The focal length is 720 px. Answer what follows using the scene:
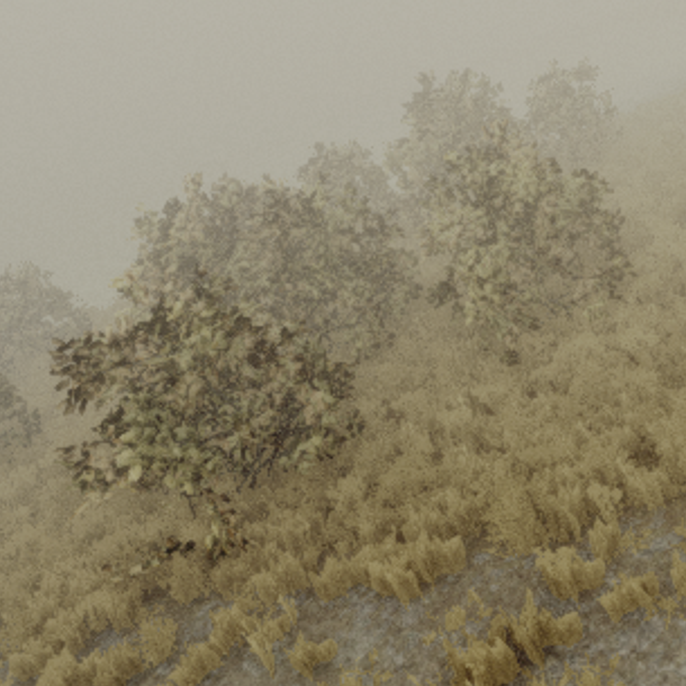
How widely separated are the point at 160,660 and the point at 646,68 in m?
32.8

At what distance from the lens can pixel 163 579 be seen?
31.7 ft

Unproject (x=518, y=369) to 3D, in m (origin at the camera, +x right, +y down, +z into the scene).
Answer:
(2.42, 0.33, 9.71)

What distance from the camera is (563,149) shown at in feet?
60.8

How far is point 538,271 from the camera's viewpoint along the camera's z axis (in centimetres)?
1082

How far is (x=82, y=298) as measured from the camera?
113 feet

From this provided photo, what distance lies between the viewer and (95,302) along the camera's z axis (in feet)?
102

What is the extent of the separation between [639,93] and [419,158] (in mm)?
13977

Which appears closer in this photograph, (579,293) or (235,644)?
(235,644)

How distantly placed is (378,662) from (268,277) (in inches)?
253

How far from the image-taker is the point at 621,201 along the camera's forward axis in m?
14.2

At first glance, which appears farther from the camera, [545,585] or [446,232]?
[446,232]

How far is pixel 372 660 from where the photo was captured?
21.5ft

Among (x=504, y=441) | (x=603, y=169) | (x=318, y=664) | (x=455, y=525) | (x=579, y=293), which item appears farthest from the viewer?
(x=603, y=169)

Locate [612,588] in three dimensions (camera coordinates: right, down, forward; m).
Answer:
(2.23, 1.96, 5.95)

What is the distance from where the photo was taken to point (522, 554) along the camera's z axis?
685 centimetres

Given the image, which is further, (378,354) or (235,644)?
(378,354)

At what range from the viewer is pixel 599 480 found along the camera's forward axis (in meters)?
7.18

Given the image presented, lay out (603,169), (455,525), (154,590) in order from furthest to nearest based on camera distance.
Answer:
(603,169), (154,590), (455,525)

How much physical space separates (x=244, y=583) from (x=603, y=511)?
4058 millimetres

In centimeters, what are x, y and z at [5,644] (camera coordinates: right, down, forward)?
(-348, 311, 943)

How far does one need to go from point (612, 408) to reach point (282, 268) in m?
5.81
